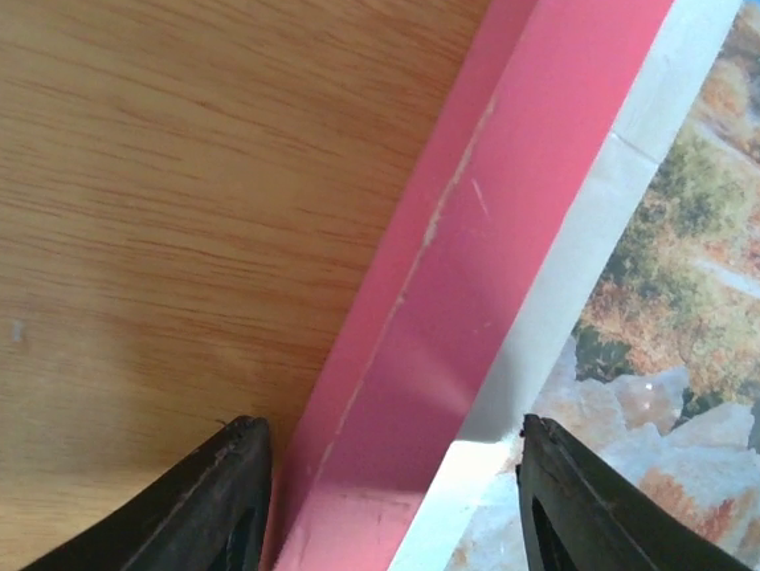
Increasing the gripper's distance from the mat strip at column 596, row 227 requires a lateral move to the left.
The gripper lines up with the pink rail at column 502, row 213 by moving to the right.
